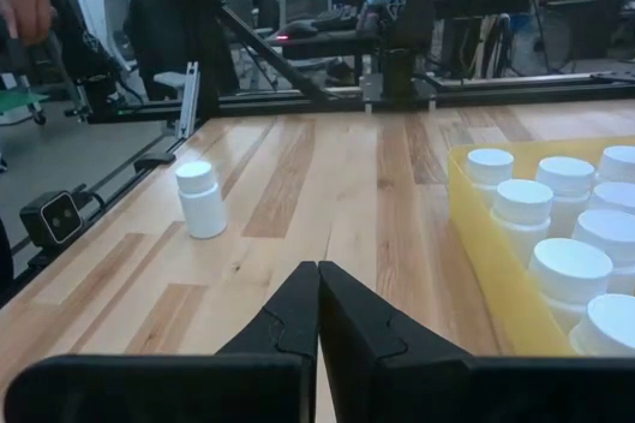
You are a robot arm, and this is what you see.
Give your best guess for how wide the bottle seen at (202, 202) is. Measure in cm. It measures about 3.9 cm.
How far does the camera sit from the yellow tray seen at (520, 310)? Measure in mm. The depth is 222 mm.
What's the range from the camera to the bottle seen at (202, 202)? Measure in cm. I'd estimate 37.9 cm.
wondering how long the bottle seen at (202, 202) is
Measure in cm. That's around 7.7 cm.
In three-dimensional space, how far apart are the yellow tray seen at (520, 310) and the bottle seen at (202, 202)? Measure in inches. Somewhere around 10.8 in.
